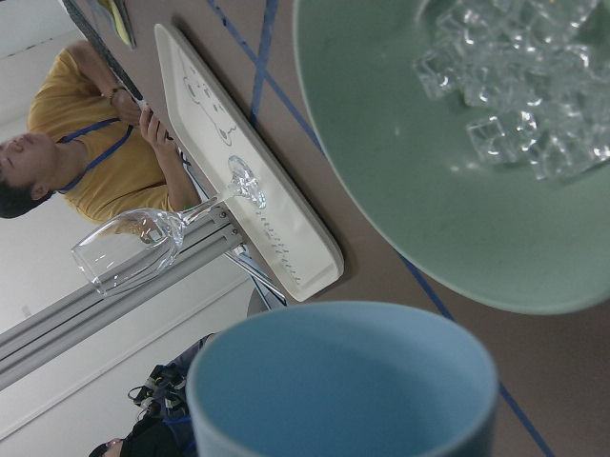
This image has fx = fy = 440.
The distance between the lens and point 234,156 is 19.6 in.
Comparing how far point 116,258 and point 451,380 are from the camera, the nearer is point 451,380.
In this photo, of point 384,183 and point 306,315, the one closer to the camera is point 306,315.
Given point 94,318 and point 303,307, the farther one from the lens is point 94,318.
